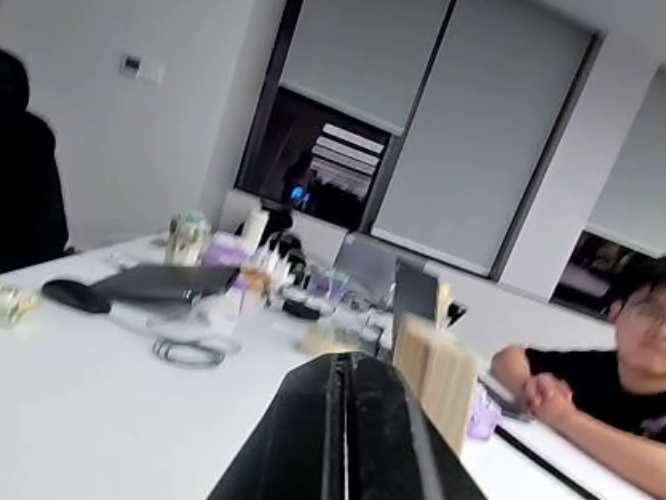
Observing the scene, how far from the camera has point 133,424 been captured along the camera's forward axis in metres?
0.465

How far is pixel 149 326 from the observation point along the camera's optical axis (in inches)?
29.98

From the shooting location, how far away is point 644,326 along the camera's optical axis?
98.5 cm

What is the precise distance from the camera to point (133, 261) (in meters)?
1.131

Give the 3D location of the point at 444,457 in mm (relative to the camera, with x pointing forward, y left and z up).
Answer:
(62, -15, -28)

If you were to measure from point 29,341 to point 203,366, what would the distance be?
0.708 ft

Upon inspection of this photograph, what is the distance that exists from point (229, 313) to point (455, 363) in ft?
2.797

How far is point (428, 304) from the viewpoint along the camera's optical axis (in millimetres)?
949

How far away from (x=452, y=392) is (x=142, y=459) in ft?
1.180

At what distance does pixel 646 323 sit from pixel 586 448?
0.949 ft

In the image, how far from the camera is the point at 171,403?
53.6 cm

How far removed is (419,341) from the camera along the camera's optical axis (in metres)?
0.164

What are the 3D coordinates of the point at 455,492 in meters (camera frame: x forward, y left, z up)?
(0.057, -0.016, -0.031)

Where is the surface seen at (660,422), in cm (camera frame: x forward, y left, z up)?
(97.0, -68.2, -35.8)

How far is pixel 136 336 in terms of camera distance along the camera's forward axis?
27.75 inches

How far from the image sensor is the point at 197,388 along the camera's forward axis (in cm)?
59.9

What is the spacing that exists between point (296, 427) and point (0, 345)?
60.2 centimetres

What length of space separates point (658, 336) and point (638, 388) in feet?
0.469
